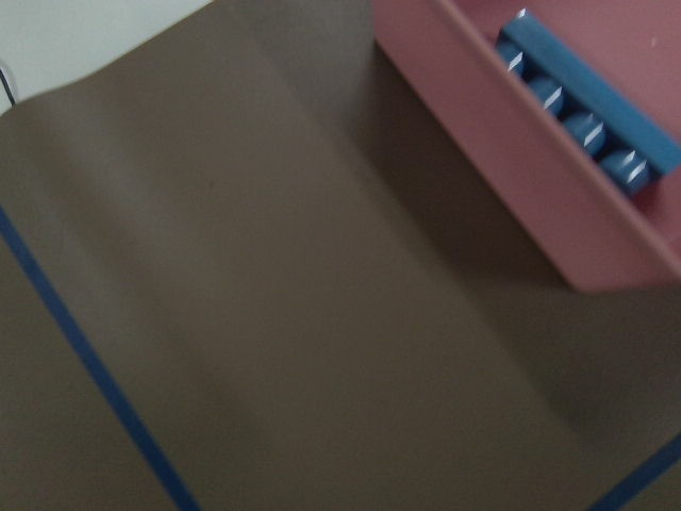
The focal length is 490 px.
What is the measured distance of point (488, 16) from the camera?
32.6cm

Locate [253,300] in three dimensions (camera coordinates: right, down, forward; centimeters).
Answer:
(-5.2, 2.5, 29.3)

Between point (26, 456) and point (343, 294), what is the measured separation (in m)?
0.202

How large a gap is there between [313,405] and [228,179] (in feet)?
0.481

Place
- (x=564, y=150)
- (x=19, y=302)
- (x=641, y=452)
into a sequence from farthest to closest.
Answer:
(x=19, y=302) → (x=641, y=452) → (x=564, y=150)

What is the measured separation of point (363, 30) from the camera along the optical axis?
32.8cm

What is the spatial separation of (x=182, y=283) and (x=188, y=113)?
0.112 m

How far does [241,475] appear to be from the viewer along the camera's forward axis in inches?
10.76

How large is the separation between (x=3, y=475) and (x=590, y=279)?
34.1 cm

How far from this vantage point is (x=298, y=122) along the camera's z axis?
1.037 feet

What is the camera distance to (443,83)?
0.269 meters

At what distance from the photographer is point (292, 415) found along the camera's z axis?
279 mm

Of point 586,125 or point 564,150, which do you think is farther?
point 586,125

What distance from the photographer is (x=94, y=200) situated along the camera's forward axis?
0.311 metres

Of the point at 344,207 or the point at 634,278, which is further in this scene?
the point at 344,207

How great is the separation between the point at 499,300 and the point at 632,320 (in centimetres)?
7.6

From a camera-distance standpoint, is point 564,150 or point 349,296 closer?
point 564,150

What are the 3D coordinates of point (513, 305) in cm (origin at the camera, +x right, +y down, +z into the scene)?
(10.0, 2.7, 28.7)

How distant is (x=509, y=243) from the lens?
0.295 metres

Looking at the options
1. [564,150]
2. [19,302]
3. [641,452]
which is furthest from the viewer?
[19,302]

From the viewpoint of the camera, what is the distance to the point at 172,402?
11.14 inches

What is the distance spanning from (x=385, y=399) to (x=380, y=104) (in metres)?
0.181

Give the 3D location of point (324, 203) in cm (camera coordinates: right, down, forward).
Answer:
(-1.0, -3.4, 30.4)
